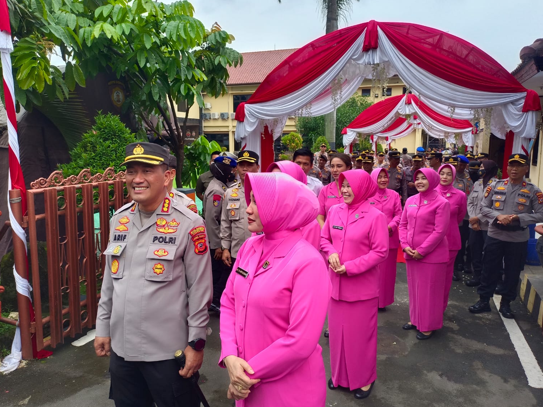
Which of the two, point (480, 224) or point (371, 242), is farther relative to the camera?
point (480, 224)

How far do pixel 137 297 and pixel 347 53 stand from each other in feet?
15.0

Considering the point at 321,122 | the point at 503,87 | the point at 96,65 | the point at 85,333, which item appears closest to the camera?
the point at 85,333

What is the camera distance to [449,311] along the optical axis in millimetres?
5034

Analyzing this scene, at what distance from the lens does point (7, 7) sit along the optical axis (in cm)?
363

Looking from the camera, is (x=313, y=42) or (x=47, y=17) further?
(x=313, y=42)

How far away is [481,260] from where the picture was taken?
628 centimetres

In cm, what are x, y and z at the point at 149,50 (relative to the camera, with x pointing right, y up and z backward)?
(-179, 225, -573)

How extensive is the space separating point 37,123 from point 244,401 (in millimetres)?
6091

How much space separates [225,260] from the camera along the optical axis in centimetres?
447

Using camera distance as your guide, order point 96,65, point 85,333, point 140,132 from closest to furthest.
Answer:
1. point 85,333
2. point 96,65
3. point 140,132

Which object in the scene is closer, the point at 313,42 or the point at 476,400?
the point at 476,400

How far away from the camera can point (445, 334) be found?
4378 mm

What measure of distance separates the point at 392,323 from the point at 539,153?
25.3 ft

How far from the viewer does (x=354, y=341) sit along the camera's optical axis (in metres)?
3.13

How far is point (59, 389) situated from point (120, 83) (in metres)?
5.64

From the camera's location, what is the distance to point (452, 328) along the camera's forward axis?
4544 mm

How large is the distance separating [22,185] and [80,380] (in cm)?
180

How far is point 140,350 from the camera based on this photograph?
2103 mm

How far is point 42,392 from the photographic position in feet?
10.4

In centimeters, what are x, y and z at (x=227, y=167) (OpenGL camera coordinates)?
(-54, 45, -483)

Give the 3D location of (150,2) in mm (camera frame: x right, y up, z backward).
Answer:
(-1699, 2830, -5470)

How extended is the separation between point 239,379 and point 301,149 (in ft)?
12.6
